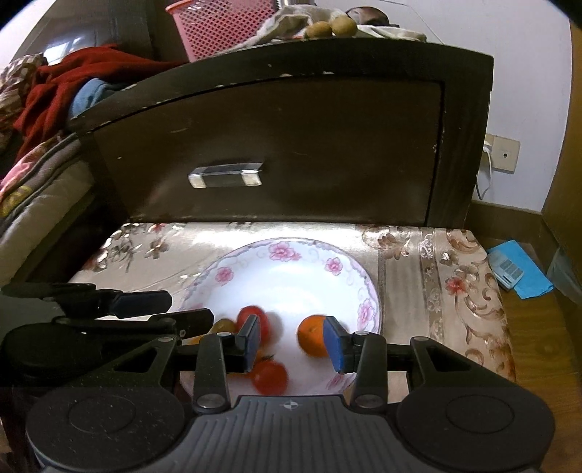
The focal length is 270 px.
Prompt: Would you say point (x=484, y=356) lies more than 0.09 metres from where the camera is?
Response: yes

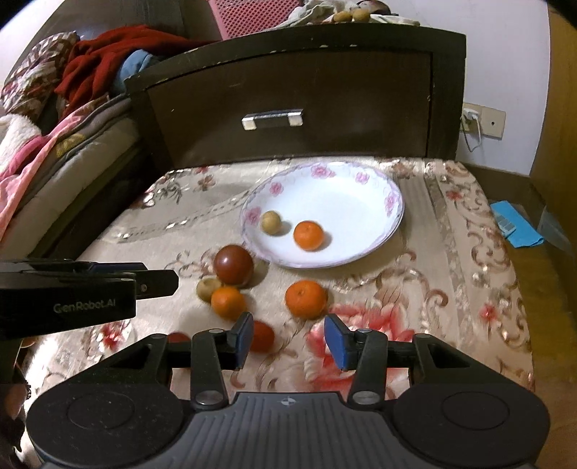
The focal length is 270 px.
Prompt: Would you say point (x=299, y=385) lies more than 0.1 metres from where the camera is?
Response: yes

